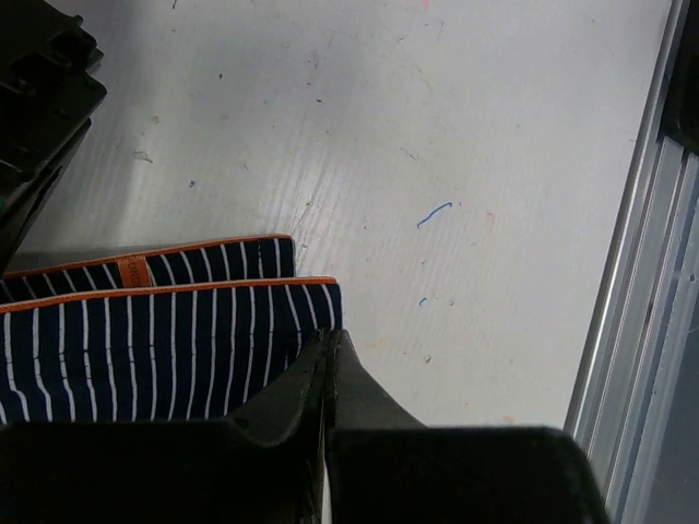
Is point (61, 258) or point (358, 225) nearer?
point (61, 258)

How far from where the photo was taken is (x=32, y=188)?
0.323 ft

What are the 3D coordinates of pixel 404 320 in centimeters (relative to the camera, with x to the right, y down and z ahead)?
(2.4, 2.8, 21.5)

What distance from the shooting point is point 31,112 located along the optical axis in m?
0.093

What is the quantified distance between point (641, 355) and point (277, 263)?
261mm

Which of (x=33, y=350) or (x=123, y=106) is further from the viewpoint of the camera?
(x=123, y=106)

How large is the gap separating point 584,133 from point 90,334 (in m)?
0.278

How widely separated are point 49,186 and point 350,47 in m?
0.135

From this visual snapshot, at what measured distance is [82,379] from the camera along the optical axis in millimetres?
144

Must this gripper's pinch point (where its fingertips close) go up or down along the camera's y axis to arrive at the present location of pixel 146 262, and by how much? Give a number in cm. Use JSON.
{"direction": "up", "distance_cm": 2.6}

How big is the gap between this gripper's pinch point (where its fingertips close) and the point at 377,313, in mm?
63

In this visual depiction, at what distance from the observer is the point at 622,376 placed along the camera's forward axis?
0.927ft

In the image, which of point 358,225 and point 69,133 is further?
point 358,225

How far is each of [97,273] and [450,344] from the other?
6.55 inches

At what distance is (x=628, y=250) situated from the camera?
280 mm

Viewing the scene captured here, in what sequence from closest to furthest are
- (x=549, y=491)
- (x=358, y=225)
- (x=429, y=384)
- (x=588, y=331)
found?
(x=549, y=491) → (x=358, y=225) → (x=429, y=384) → (x=588, y=331)

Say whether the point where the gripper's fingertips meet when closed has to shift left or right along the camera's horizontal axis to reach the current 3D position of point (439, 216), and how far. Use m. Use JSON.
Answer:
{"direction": "right", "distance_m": 0.051}

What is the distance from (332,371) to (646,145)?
0.940ft

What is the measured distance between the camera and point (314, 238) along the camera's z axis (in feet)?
0.631

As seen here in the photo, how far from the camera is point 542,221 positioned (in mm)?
249

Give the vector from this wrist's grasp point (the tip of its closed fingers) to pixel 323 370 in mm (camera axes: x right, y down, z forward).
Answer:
(0, 1, -44)

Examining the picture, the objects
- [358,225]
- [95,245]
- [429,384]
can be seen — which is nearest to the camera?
[95,245]

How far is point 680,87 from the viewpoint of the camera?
0.284m

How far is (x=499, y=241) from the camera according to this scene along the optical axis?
0.237 meters

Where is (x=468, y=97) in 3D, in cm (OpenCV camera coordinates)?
(5.8, -8.8, 22.2)

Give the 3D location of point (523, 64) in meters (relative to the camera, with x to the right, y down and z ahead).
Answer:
(0.093, -0.112, 0.236)

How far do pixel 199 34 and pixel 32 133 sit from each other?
0.100 metres
